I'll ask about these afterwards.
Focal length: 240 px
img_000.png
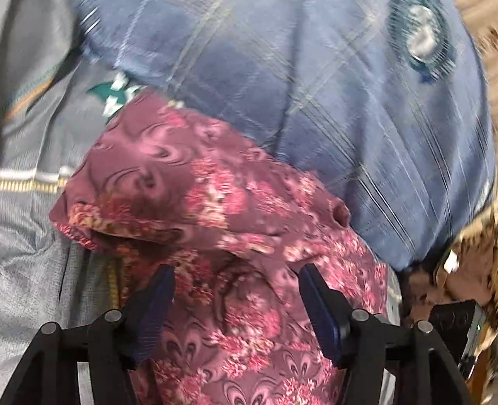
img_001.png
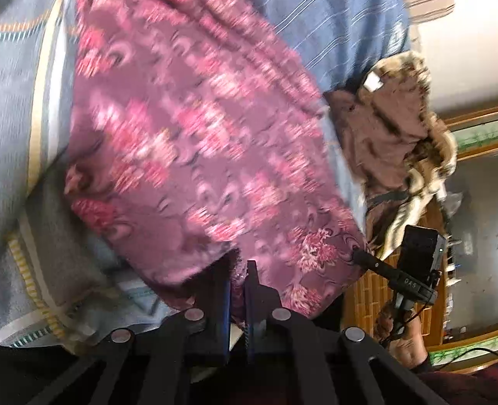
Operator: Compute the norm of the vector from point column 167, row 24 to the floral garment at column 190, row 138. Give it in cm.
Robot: 12.9 cm
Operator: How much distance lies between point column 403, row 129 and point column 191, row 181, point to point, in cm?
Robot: 72.4 cm
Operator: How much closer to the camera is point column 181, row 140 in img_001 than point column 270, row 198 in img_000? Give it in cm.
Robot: 12.2 cm
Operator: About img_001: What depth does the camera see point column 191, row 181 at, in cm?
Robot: 15.7 cm
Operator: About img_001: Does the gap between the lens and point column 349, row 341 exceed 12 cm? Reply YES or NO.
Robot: NO
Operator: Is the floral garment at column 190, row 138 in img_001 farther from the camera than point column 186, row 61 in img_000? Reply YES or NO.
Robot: NO
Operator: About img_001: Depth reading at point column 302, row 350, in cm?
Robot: 5.9 cm
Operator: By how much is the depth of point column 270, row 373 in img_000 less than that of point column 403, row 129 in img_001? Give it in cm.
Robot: 42.5 cm
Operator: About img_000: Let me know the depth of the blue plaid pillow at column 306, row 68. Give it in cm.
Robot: 24.7 cm
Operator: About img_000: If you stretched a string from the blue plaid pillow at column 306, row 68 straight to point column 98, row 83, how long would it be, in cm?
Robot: 23.6 cm
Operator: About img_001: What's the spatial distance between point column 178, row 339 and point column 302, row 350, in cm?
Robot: 3.8 cm
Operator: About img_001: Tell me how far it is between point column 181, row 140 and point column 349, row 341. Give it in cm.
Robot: 15.3 cm
